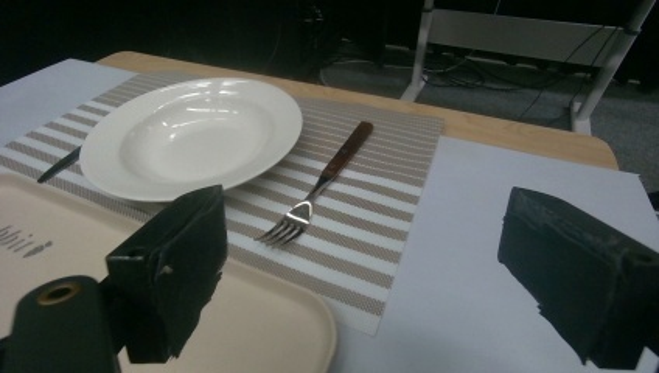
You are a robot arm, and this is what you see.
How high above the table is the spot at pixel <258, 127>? Approx. 1.5 centimetres
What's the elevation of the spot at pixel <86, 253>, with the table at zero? Approx. 0.0 centimetres
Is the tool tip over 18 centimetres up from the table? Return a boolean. False
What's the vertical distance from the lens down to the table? Approx. 22.2 centimetres
